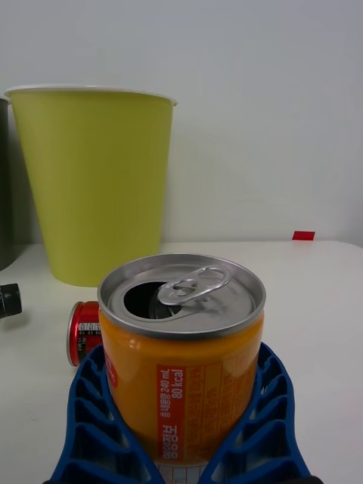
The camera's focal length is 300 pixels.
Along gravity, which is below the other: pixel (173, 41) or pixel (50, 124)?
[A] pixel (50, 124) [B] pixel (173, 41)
A
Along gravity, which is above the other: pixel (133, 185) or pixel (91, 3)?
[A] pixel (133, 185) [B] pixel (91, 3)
B
